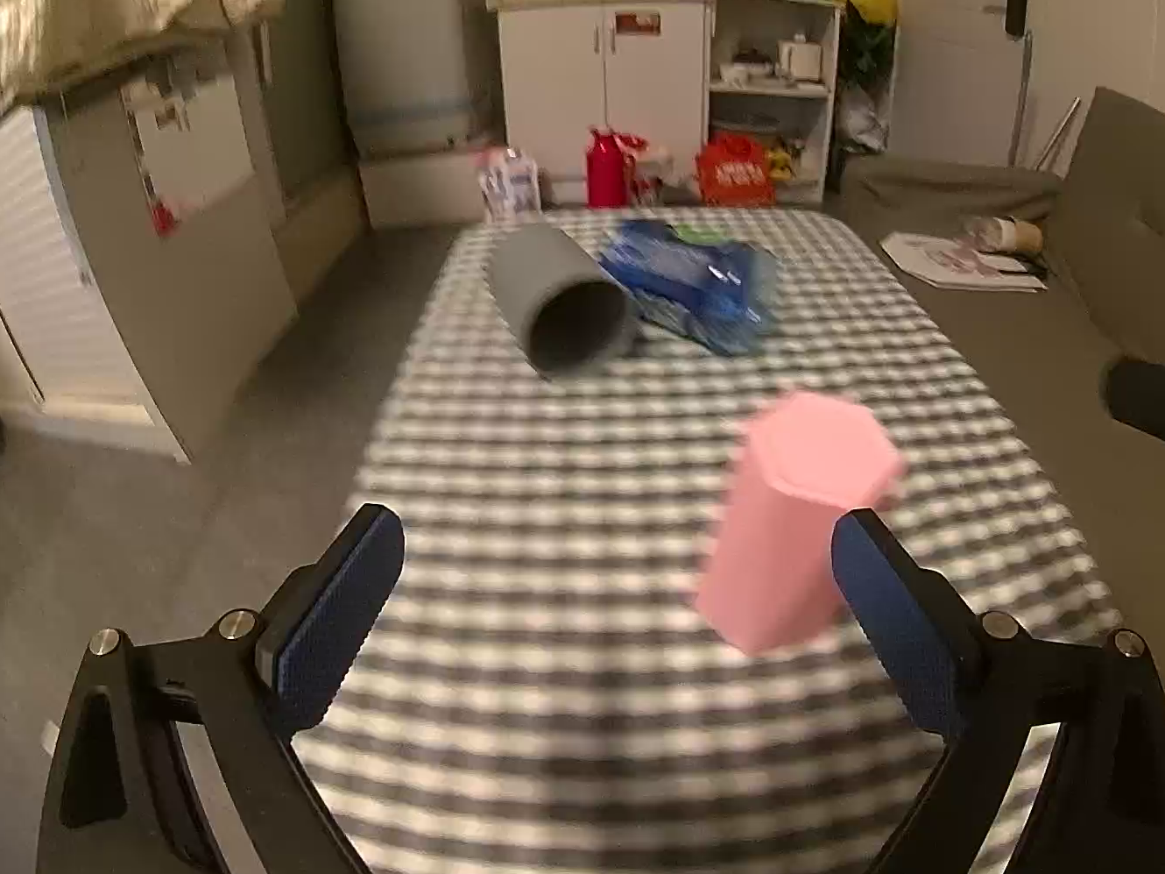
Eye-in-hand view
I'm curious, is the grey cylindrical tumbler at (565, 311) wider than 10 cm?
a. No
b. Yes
a.
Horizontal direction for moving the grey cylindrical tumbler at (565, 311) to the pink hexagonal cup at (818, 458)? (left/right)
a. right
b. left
a.
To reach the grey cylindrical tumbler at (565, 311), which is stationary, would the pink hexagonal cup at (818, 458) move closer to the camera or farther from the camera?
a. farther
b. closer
a.
